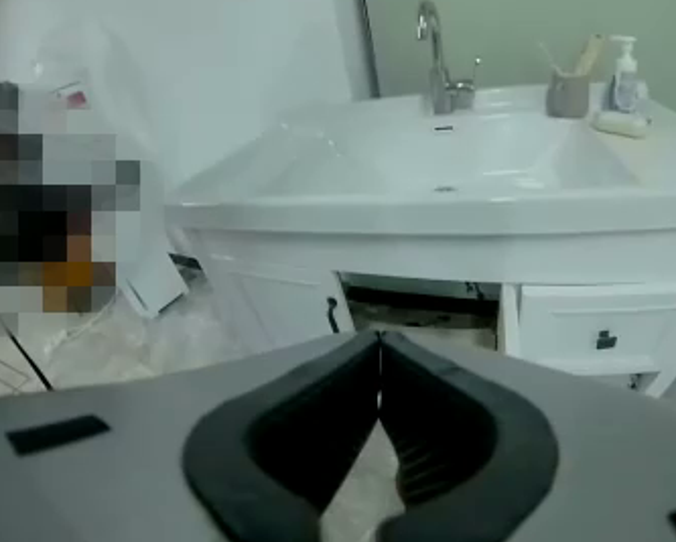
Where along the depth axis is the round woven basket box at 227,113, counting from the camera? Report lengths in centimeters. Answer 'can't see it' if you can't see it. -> can't see it
How far off is the cabinet door at 268,313 from whoever took this picture? Report lengths in centimeters. Answer 'can't see it' if you can't see it. -> approx. 71.8 centimeters
